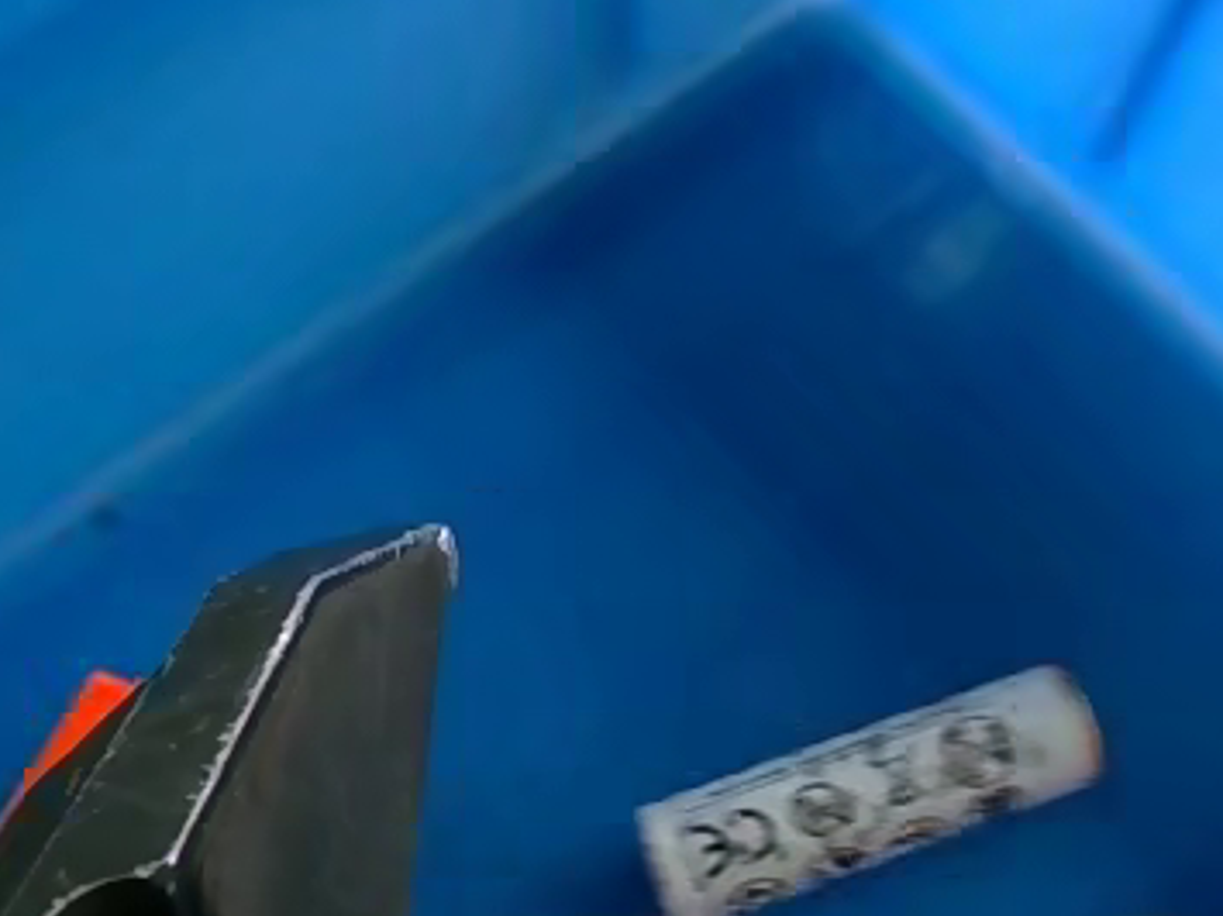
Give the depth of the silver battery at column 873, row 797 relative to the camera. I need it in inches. From where the picture was taken, the silver battery at column 873, row 797 is about 6.6 inches away.
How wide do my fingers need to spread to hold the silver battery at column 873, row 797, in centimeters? In reality, the silver battery at column 873, row 797 is 1.6 centimeters wide.
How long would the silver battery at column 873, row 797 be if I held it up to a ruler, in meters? The true length of the silver battery at column 873, row 797, not its pixel size, is 0.060 meters.
